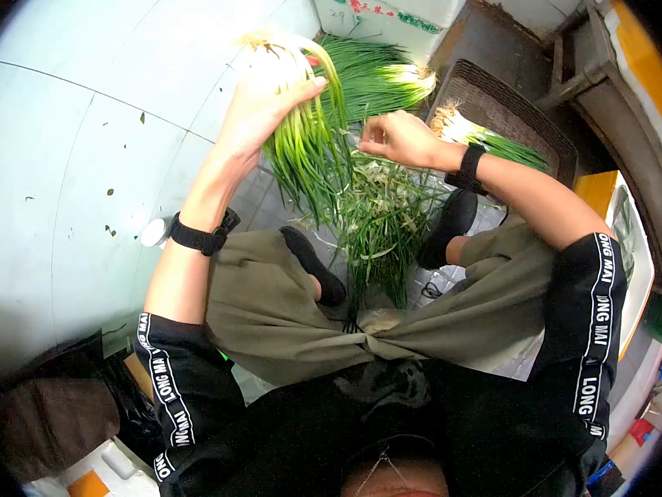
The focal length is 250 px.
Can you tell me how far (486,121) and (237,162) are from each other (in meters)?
0.841

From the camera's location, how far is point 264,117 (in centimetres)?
21.0

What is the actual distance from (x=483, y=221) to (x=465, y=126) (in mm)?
317

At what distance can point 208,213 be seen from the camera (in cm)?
23.1

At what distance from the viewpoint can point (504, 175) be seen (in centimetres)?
23.6

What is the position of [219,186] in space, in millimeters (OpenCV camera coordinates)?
(-108, -60, 224)

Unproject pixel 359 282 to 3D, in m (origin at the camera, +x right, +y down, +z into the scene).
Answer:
(0.087, 0.104, 0.776)

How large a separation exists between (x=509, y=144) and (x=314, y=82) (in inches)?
30.96

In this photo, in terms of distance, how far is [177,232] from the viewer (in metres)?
0.225

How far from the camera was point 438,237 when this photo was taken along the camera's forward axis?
73.8 cm

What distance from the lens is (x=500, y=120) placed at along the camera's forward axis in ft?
2.169

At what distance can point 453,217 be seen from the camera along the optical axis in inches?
28.37

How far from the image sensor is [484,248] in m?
0.393

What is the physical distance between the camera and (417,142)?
0.304m

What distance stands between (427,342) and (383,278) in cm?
40.8

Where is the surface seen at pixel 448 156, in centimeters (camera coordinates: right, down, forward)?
(14.8, -11.5, 28.0)
